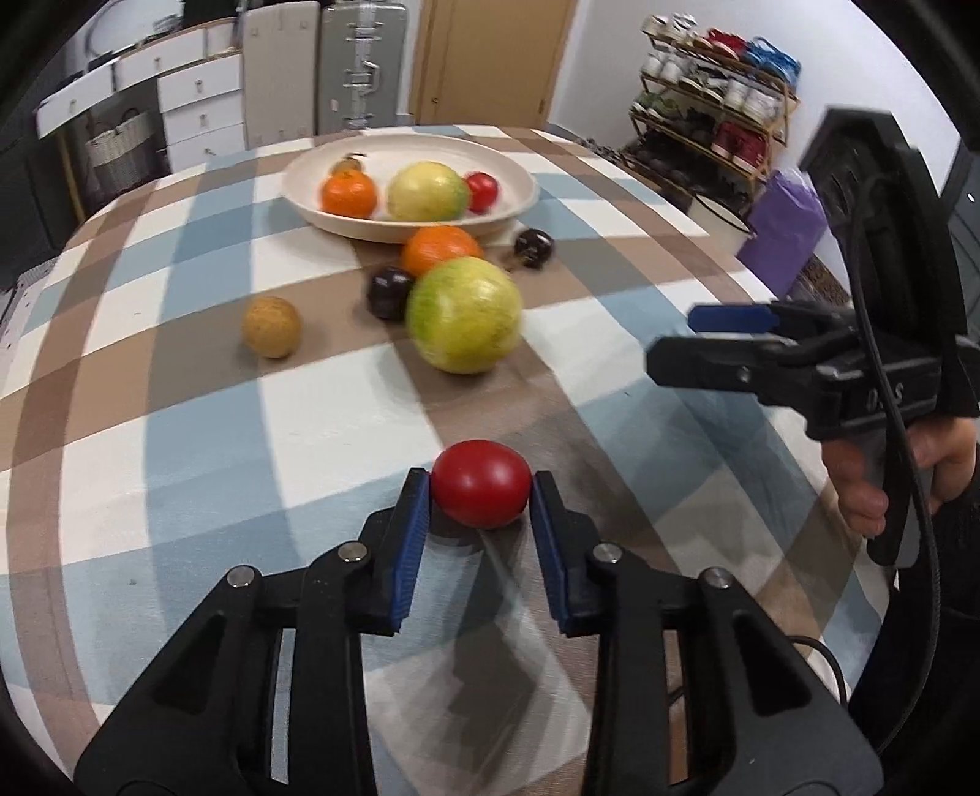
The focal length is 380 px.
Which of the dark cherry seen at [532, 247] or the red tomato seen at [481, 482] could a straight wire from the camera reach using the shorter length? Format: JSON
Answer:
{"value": "the red tomato"}
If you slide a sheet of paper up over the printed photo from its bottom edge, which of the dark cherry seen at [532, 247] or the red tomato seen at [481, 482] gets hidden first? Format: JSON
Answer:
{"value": "the red tomato"}
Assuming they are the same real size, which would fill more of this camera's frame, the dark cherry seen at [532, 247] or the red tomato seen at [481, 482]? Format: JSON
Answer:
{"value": "the red tomato"}
